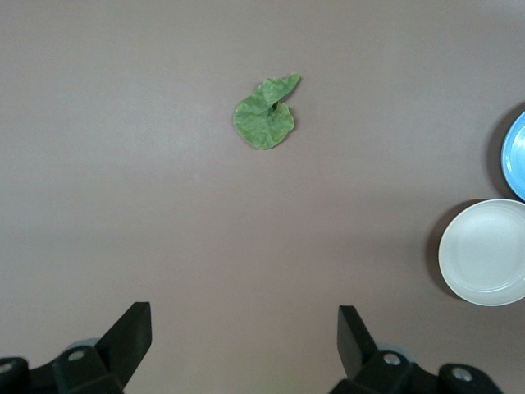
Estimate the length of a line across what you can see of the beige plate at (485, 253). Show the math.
Actual size ≈ 19.4 cm
Edges: (481, 201), (481, 305)
Size in the image = 305 - 201 = 104 px
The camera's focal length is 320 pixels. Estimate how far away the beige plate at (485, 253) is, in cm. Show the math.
Distance = focal length × actual size / size in the image = 320 × 19.4 / 104 = 59.7 cm
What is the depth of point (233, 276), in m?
0.622
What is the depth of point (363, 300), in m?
0.614
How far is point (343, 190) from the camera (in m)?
0.589
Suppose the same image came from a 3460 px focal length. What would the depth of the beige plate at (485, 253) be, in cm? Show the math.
Distance = focal length × actual size / size in the image = 3460 × 19.4 / 104 = 645.4 cm
